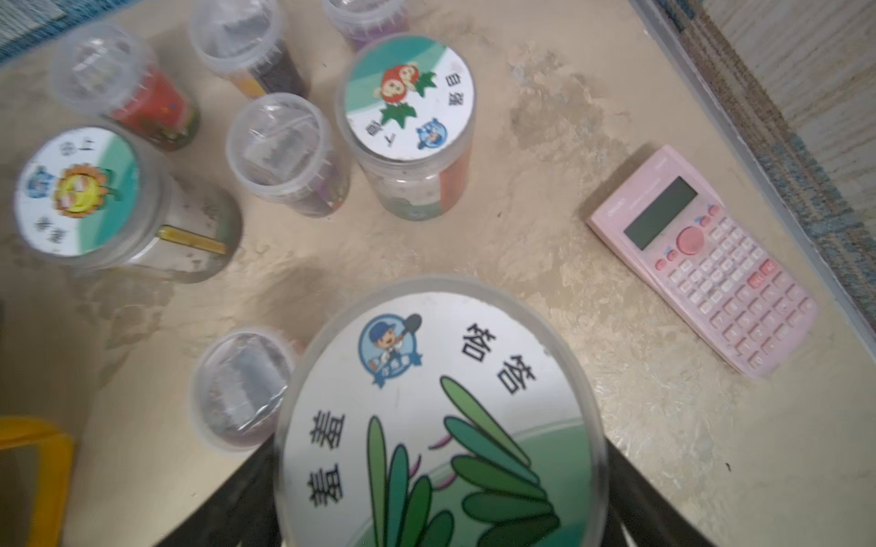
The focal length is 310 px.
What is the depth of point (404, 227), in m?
0.257
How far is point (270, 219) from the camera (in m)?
0.264
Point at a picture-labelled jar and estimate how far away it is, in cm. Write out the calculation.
Pixel: (105, 211)
Opposite edges: (120, 267), (137, 142)
Size in the image = √((137 − 120)² + (267 − 142)²) = 126 px
Physical size ≈ 7.1 cm
Depth = focal length × physical size / size in the image = 310 × 7.1 / 126 = 17.5 cm
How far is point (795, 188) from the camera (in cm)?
27.6
